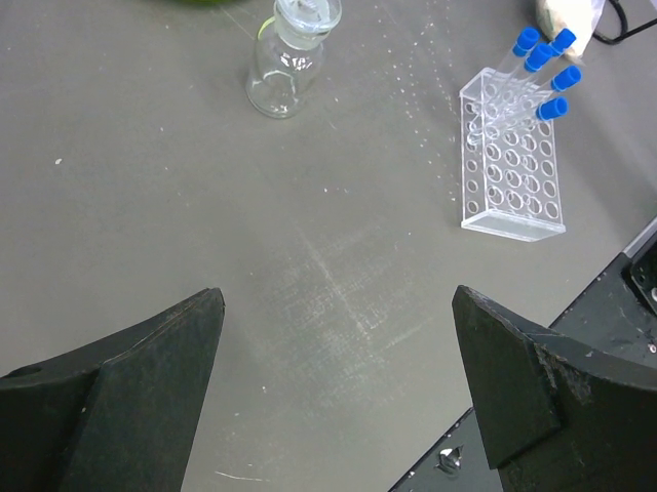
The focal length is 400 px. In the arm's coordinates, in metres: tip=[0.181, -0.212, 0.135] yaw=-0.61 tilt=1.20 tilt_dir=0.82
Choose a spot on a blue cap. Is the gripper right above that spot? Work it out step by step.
Blue cap: pixel (569, 77)
Going straight down, the gripper lands at: (273, 330)
Error right in the image ~ 0.181 m
Error up in the image ~ 0.173 m
Image right, in the arm's axes = (cos(yaw), sin(yaw)) = (cos(-0.61), sin(-0.61)) = (0.820, -0.573)
Image up, in the arm's axes = (-sin(yaw), cos(yaw)) = (0.573, 0.820)
Move = error right * image right + error up * image up = 0.181 * (0.820, -0.573) + 0.173 * (0.573, 0.820) = (0.248, 0.038) m
New position = tip + move = (0.181, -0.212) + (0.248, 0.038) = (0.429, -0.174) m
Length of the move = sqrt(0.248**2 + 0.038**2) = 0.251 m
Lined up (within 0.02 m)? 0.251 >= 0.02, so no
